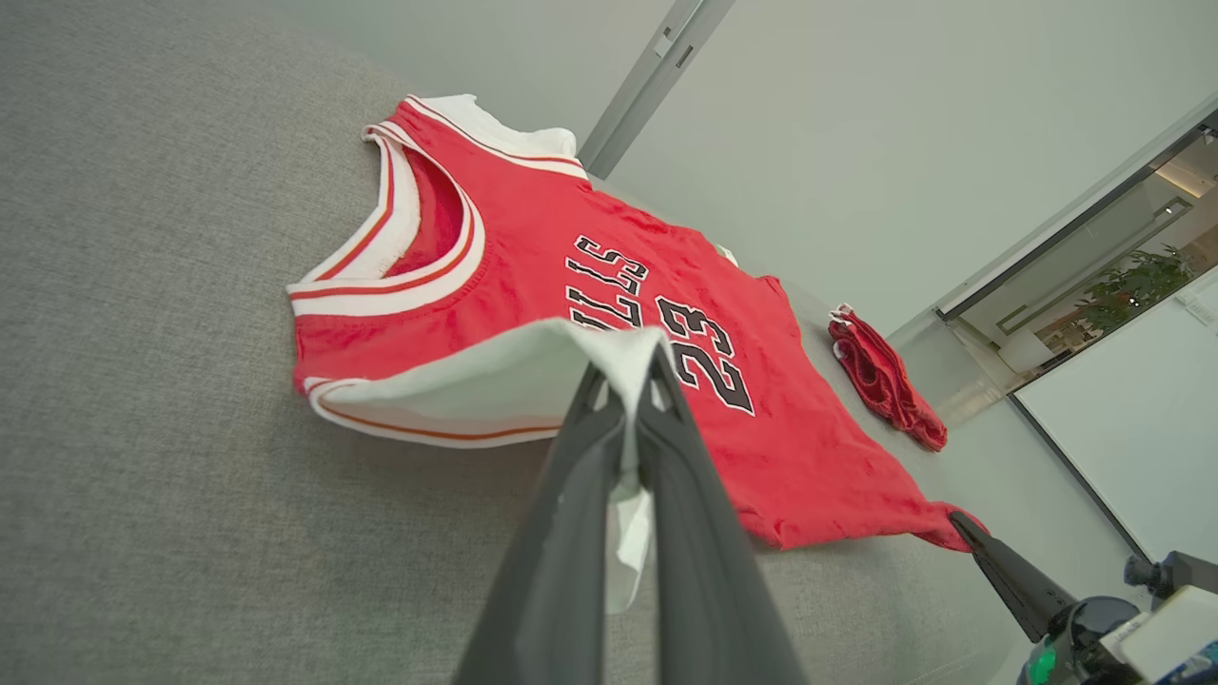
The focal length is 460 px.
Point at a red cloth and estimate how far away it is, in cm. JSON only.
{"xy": [873, 362], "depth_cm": 51.3}
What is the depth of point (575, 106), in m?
0.727
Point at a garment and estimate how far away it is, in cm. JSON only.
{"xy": [492, 248], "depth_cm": 27.9}
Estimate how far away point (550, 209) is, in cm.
35.5
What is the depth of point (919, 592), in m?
0.359
